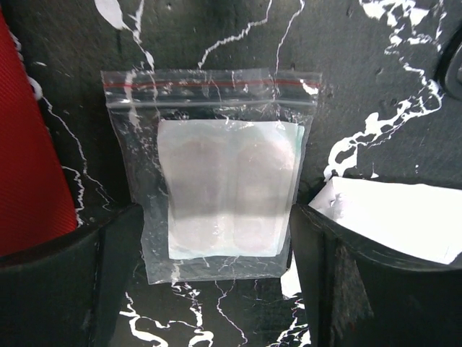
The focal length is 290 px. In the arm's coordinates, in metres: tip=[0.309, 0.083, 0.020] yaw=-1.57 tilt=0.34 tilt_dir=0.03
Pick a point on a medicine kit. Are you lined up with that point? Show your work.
Medicine kit: at (29, 144)
Going straight down, the gripper lands at: (216, 204)
Offset right in the picture ≈ -0.070 m
Offset up in the picture ≈ 0.045 m
Picture right, in the arm's axes = (cos(yaw), sin(yaw)) = (cos(-1.57), sin(-1.57)) = (0.001, -1.000)
Picture up, in the arm's axes = (-sin(yaw), cos(yaw)) = (1.000, 0.001)
Move = offset right × picture right + offset up × picture up = -0.070 × (0.001, -1.000) + 0.045 × (1.000, 0.001) = (0.045, 0.070) m
Target = tip + move = (0.309, 0.083) + (0.045, 0.070) = (0.354, 0.153) m
Length of the move = √(0.045² + 0.070²) = 0.083 m
Lined up (within 0.02 m)? 0.083 ≥ 0.02, so no
